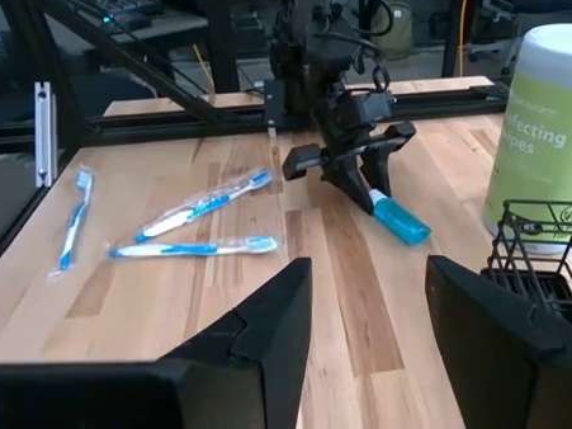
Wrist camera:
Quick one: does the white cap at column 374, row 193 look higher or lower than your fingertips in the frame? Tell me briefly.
The white cap at column 374, row 193 is higher in the frame.
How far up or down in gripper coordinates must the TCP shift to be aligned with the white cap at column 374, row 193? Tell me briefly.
Shift 113 millimeters down.
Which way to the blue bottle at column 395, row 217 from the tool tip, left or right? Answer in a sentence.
In this image, the blue bottle at column 395, row 217 sits on the gripper's right.
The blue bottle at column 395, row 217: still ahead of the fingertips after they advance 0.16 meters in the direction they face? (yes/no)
yes
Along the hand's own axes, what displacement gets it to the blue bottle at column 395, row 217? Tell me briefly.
Shift 55 millimeters right, 129 millimeters down and 340 millimeters forward.
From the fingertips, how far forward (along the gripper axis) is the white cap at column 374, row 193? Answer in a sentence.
The approach-axis offset between the TCP and the white cap at column 374, row 193 is 378 millimeters.
